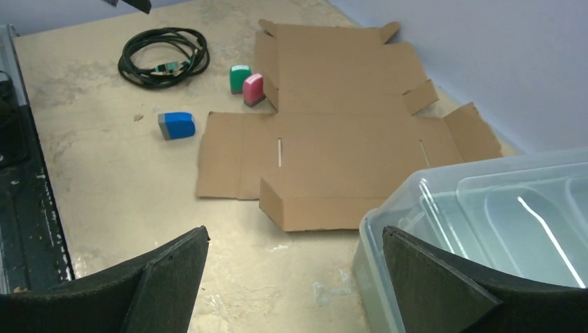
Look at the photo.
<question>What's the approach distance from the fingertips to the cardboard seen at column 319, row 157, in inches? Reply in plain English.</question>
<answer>The cardboard seen at column 319, row 157: 11.0 inches.</answer>
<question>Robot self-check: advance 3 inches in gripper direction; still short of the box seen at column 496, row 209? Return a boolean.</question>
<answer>false</answer>
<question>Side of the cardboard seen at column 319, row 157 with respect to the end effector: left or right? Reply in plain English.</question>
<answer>I'm going with right.</answer>
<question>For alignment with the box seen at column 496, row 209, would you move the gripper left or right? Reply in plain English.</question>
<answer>Hmm, right.</answer>
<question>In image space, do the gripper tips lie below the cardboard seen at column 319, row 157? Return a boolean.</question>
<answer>True.</answer>
